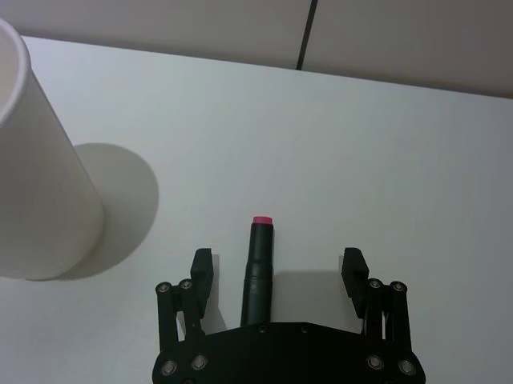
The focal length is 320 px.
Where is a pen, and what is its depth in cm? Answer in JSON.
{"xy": [258, 257], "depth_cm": 17.6}
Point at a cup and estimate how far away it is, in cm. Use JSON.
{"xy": [36, 176], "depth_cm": 11.3}
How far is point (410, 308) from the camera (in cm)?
18.4
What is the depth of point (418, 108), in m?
0.260
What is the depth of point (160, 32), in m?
0.255
